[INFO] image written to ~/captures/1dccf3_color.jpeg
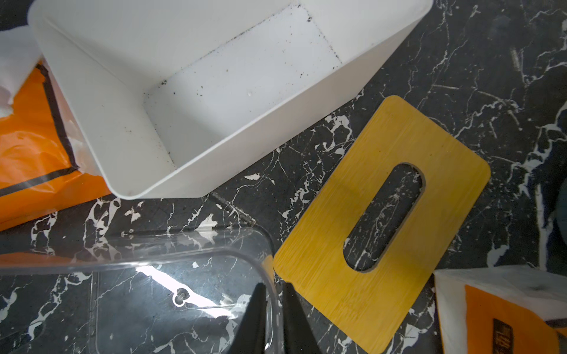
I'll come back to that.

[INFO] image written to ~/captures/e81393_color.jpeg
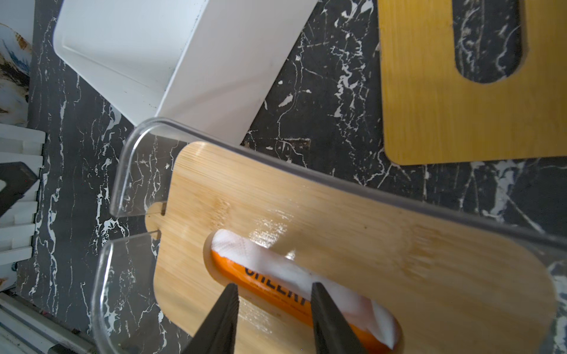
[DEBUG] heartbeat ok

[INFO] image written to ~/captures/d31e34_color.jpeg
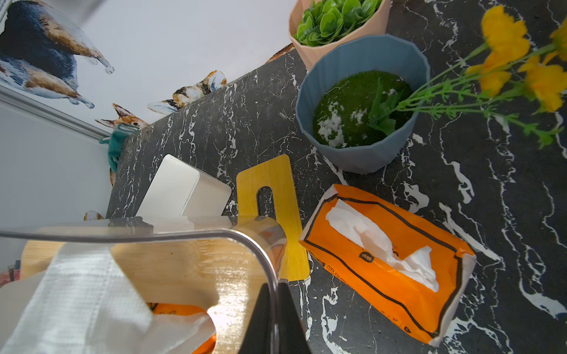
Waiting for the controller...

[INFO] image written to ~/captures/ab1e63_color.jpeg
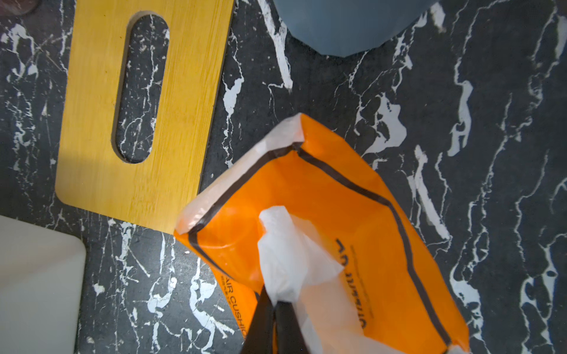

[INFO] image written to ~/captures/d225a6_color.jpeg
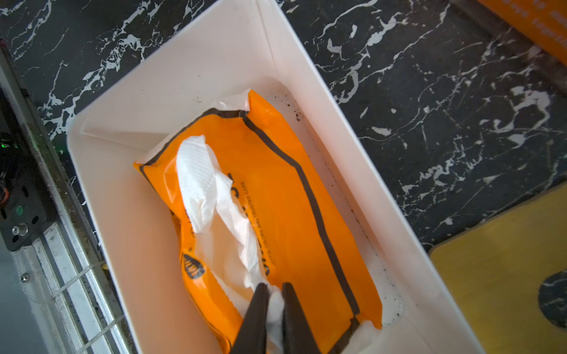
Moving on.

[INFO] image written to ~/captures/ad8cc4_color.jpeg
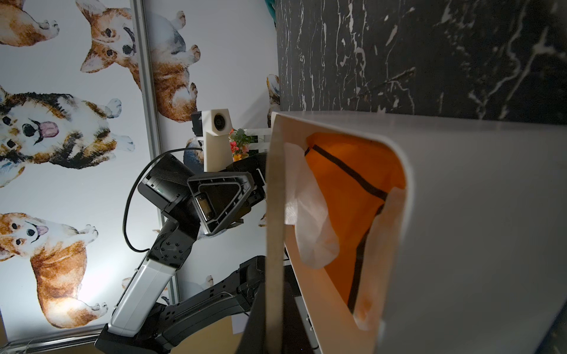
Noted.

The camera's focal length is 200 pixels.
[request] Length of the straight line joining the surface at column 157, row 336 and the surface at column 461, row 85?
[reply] 0.55 meters
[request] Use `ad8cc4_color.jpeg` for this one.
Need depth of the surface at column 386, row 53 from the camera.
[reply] 0.18 meters
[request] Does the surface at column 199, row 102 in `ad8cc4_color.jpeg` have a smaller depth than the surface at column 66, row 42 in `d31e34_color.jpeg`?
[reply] No
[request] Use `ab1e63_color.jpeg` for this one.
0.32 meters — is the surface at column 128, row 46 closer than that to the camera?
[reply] Yes
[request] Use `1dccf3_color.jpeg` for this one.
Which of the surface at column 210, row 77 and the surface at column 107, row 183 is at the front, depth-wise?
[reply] The surface at column 107, row 183
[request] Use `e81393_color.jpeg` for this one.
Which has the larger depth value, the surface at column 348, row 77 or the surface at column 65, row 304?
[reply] The surface at column 65, row 304
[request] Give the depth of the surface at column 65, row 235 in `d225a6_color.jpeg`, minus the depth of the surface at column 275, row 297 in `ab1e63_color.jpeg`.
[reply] 0.15 meters
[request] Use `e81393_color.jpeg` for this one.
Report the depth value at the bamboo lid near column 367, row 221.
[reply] 0.08 meters
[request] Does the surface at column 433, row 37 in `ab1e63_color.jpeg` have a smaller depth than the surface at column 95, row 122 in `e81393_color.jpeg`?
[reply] Yes
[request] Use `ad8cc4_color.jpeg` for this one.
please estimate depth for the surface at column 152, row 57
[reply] 0.63 meters
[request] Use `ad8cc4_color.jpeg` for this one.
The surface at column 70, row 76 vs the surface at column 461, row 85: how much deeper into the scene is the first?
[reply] 0.48 meters
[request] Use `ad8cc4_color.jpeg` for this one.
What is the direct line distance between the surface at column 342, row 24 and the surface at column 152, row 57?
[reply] 0.64 meters
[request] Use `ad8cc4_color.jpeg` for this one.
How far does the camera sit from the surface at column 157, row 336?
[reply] 0.39 meters
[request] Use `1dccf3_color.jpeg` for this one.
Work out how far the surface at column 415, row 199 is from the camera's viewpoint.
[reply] 0.20 meters
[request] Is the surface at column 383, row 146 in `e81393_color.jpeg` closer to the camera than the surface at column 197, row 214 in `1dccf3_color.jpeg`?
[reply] Yes
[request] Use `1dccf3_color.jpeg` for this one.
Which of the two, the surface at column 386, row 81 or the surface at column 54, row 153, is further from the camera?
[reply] The surface at column 386, row 81
